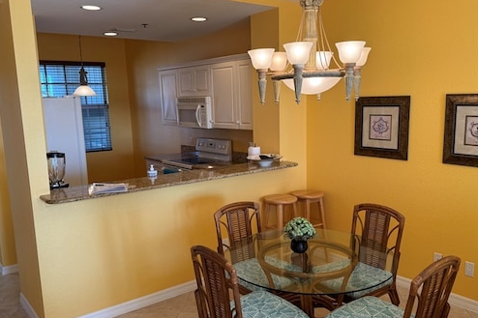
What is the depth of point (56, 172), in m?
3.648
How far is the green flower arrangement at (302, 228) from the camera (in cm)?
256.8
